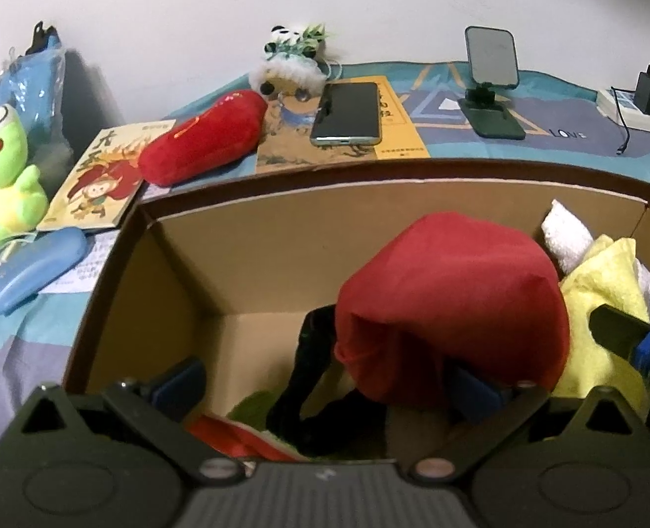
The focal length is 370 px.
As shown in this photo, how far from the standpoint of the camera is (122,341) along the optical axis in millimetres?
149

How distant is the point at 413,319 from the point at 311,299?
120mm

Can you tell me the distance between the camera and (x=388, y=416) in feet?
0.55

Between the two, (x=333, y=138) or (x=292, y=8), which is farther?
(x=292, y=8)

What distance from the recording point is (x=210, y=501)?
0.152ft

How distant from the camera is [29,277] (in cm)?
29.0

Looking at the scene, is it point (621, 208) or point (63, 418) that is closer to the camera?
point (63, 418)

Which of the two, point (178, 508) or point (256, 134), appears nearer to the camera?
point (178, 508)

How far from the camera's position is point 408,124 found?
392 millimetres

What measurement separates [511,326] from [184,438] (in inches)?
4.47

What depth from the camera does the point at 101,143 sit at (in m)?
0.43

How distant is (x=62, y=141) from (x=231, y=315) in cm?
41.5

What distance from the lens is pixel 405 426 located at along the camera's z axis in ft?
0.52

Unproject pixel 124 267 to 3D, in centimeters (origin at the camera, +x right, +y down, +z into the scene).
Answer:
(-9.5, 0.1, 15.6)

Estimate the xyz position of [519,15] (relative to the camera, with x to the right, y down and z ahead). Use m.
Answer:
(0.283, -0.365, 0.387)

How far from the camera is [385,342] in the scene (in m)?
0.14

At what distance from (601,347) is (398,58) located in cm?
48.7
